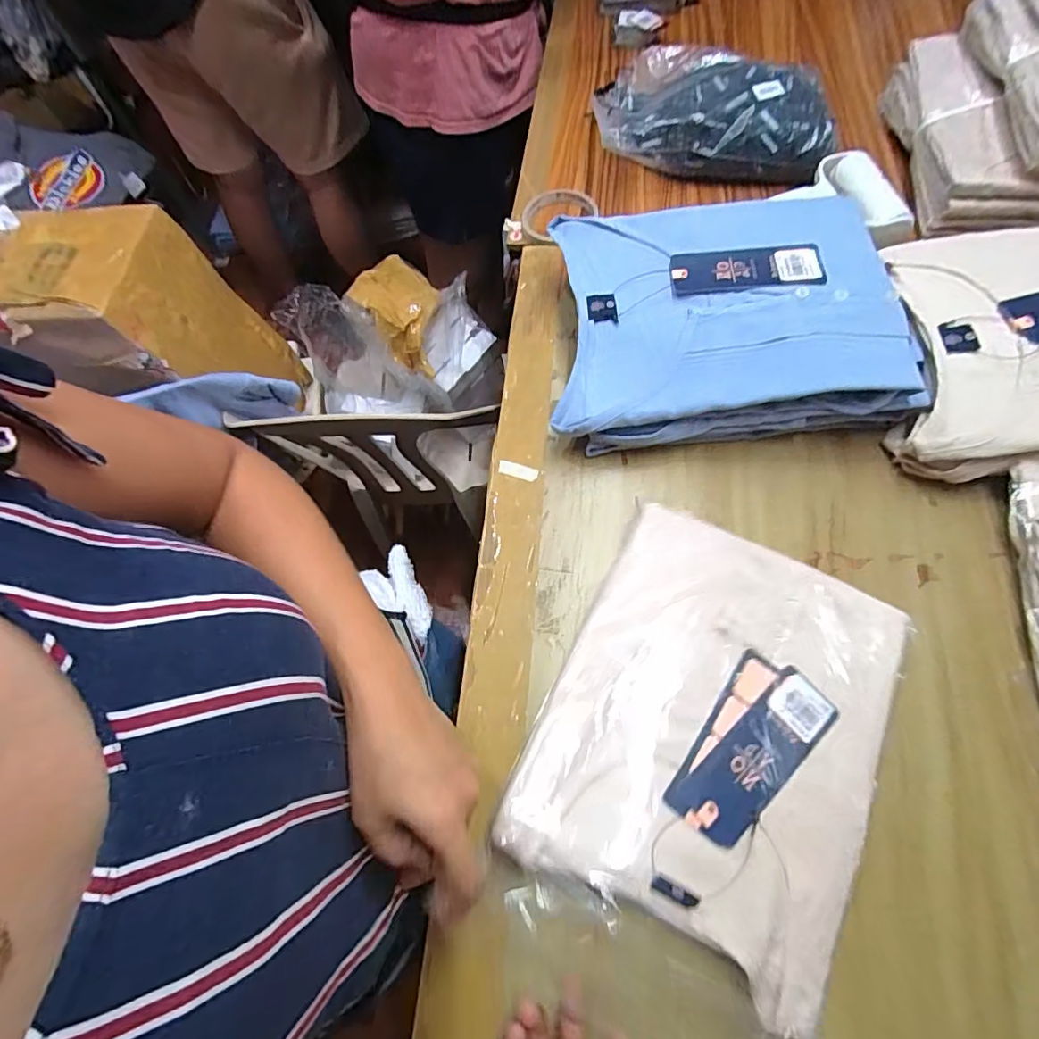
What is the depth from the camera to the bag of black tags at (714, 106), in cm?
58.6
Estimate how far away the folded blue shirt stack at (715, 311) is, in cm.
45.7
